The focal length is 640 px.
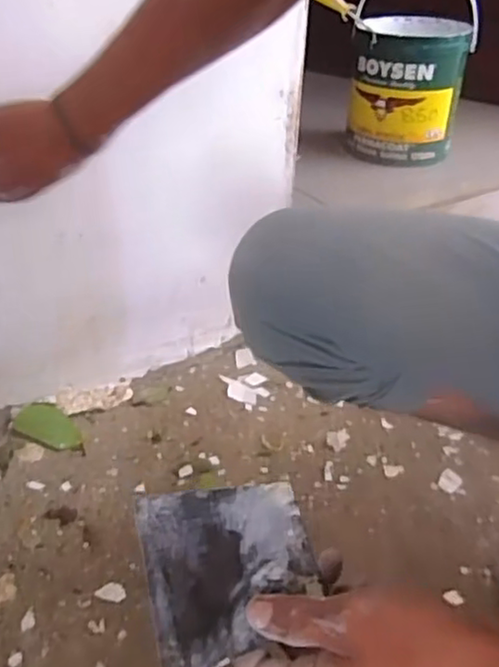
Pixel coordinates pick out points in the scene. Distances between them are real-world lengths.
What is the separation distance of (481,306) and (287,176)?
0.372 metres

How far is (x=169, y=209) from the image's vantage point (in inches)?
27.35

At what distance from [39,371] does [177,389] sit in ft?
0.544

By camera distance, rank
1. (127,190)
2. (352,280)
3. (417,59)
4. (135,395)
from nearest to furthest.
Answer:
(352,280), (127,190), (135,395), (417,59)

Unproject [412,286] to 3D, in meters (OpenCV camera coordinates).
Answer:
(0.107, -0.034, 0.445)

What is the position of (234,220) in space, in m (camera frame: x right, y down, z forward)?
(-0.019, -0.136, 0.752)

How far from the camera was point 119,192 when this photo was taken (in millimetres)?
646

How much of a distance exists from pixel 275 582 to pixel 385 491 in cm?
31.8

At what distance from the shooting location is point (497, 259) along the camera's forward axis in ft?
1.433

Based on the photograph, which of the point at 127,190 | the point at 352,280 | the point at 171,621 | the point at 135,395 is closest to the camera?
the point at 171,621

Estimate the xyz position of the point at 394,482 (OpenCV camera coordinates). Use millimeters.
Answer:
(141, 143, 697)

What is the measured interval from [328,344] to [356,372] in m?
0.025

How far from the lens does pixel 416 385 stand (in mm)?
450

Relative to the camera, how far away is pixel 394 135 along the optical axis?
986 mm

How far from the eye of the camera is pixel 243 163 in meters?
0.712

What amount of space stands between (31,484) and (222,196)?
36.7 cm

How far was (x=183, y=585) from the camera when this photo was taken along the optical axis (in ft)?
1.293

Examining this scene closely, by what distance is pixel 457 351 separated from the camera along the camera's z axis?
441 mm

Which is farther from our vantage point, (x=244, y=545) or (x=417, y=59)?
(x=417, y=59)

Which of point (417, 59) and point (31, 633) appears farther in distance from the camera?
point (417, 59)

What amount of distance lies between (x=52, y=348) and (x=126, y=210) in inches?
6.84

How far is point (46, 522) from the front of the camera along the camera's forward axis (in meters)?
0.605
